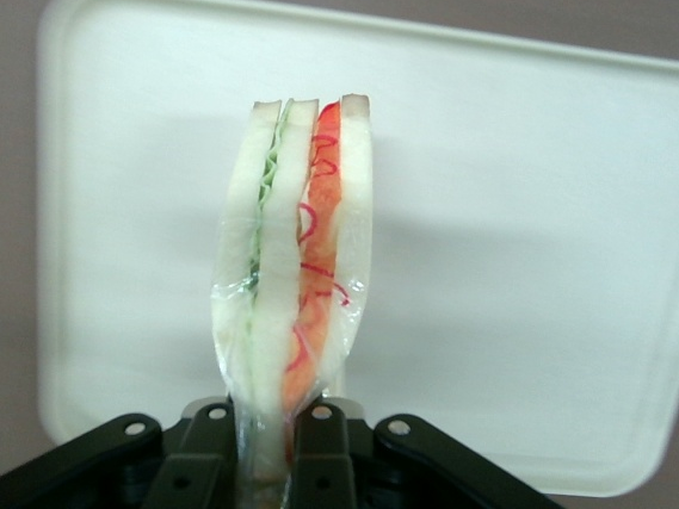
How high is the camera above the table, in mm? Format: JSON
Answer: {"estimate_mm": 255}
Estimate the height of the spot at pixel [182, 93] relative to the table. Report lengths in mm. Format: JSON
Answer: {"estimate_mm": 0}
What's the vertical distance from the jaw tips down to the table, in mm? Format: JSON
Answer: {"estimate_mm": 106}
